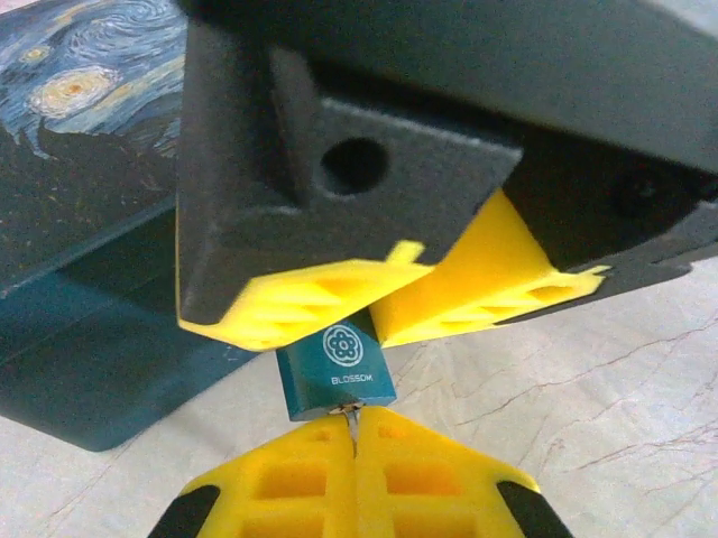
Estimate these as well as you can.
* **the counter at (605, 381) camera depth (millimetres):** 132
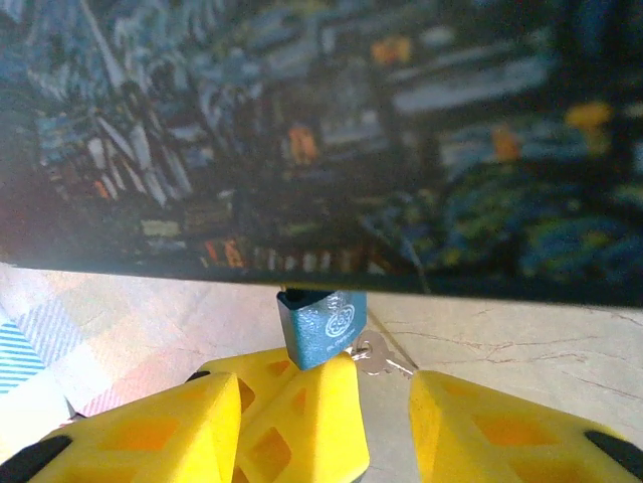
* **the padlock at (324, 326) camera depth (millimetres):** 97
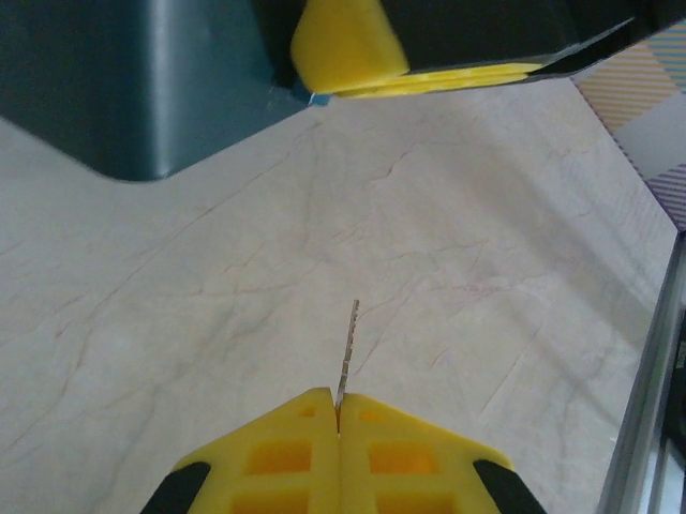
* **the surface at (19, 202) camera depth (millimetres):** 147
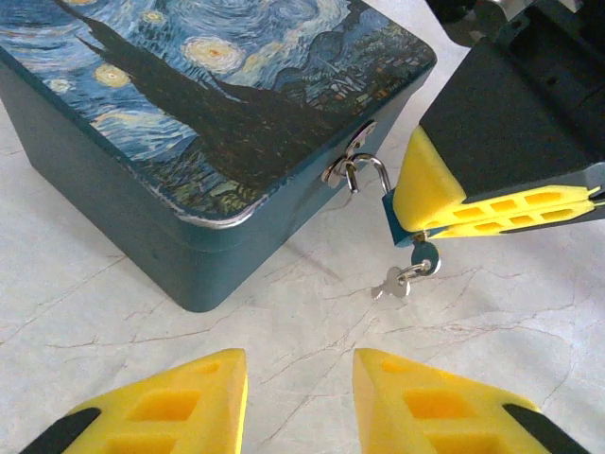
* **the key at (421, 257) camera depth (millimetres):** 152
